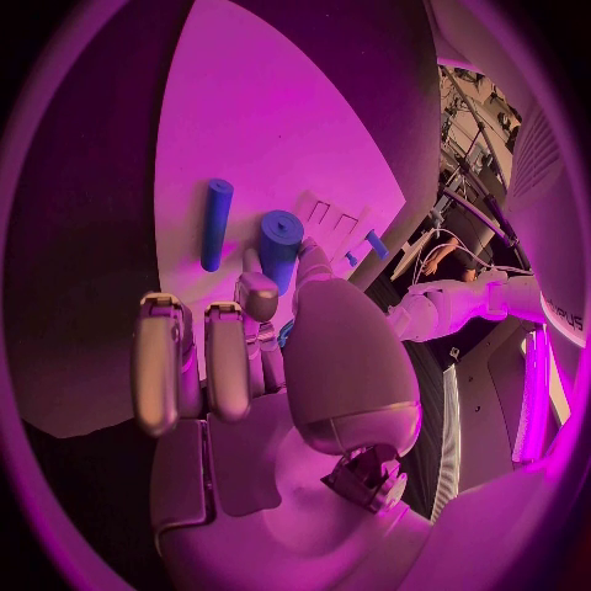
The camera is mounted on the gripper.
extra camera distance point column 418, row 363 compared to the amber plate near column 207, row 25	No amber plate in view
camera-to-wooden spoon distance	No wooden spoon visible
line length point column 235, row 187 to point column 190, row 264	5.5 cm
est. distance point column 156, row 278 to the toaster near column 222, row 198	Not in view
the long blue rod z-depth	8.4 cm
